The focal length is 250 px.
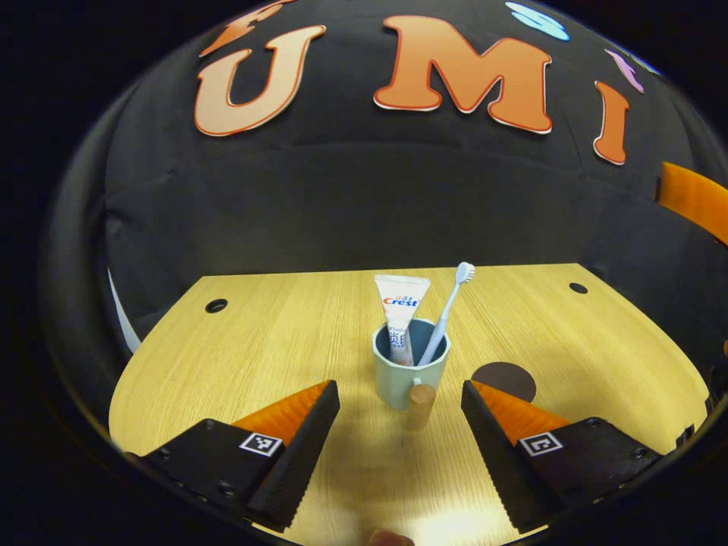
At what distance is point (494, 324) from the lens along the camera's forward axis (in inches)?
15.40

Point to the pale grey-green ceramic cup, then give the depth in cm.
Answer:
(410,374), 20.6 cm

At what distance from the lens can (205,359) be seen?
1.111ft

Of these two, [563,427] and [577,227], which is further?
[577,227]

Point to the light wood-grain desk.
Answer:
(280, 341)

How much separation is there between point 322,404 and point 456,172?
51.9 cm

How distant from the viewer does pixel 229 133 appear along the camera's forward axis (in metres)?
0.394

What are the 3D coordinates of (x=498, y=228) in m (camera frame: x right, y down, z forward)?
(0.333, -0.130, 0.530)

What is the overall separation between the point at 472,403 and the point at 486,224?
1.726 ft

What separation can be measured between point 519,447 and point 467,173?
538 millimetres

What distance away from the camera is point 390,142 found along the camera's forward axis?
42.0 centimetres

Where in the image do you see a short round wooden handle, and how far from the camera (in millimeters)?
(419, 405), 179 millimeters

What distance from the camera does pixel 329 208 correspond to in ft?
1.686

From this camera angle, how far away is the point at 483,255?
1.910 feet

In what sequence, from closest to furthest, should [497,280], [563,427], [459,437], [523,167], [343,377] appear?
[563,427], [459,437], [343,377], [523,167], [497,280]

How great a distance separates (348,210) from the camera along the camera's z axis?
1.696 ft

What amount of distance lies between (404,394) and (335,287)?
1.169 feet

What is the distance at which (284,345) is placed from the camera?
1.239 ft

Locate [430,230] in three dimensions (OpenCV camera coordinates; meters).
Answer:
(0.153, -0.113, 0.545)

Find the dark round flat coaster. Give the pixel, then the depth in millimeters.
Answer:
[503, 378], 273 millimeters

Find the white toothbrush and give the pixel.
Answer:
[450,302]

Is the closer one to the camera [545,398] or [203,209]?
[545,398]

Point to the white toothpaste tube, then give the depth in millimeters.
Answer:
(400,305), 217 millimeters
